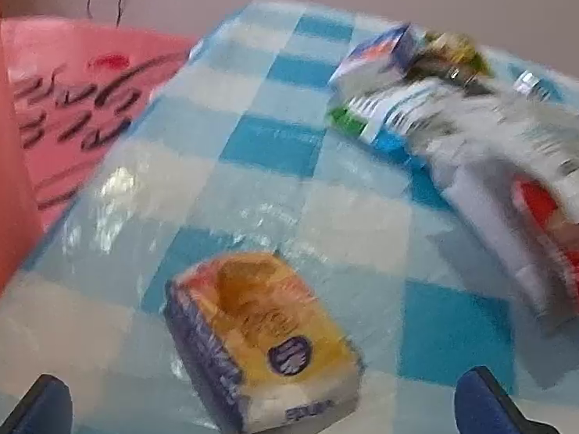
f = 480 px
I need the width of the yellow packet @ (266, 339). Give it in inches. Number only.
2.2
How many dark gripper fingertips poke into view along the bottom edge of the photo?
Two dark fingertips are visible, one in each bottom corner.
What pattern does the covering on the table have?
It has a blue and white checked pattern.
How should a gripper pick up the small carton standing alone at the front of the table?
Grip its sides gently, without crushing it.
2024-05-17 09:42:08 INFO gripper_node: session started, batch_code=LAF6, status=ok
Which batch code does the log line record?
The log line records the batch code LAF6.
